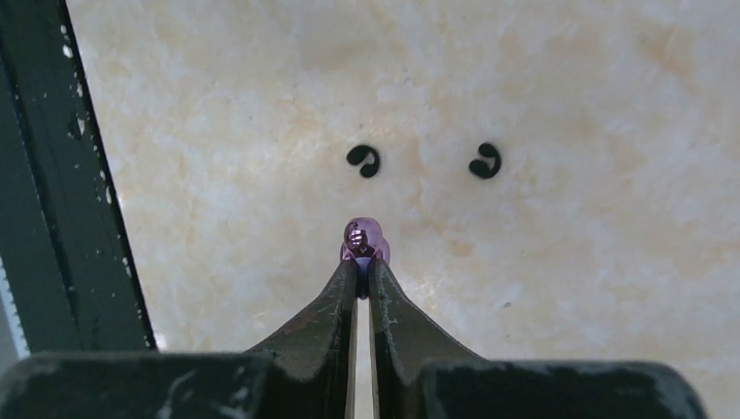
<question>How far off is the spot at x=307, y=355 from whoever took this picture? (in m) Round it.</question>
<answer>0.07 metres</answer>
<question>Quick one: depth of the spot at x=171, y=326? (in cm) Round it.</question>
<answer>39 centimetres</answer>
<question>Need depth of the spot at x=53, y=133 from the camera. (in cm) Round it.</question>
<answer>39 centimetres</answer>
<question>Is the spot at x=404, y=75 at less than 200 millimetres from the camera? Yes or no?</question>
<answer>no</answer>
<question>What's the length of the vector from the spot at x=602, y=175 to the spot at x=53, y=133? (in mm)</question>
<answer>456 millimetres</answer>
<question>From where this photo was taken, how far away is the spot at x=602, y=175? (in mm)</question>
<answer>332 millimetres</answer>
